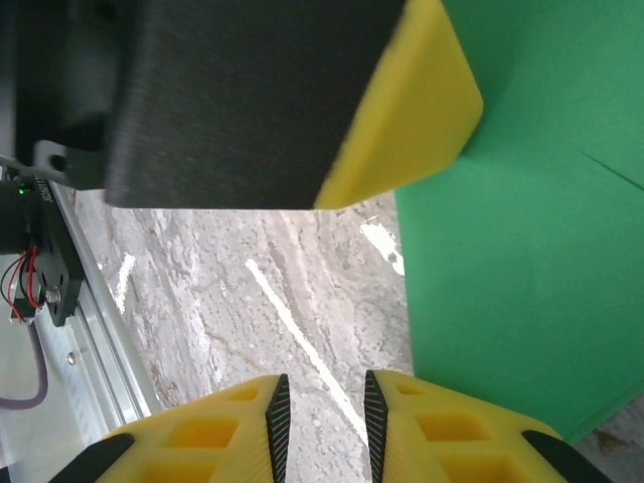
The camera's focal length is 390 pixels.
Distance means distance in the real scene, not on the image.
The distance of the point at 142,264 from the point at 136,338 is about five centimetres.
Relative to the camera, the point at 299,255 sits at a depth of thirteen centimetres.
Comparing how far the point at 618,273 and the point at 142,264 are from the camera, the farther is the point at 142,264.
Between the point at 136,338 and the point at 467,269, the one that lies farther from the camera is the point at 136,338.
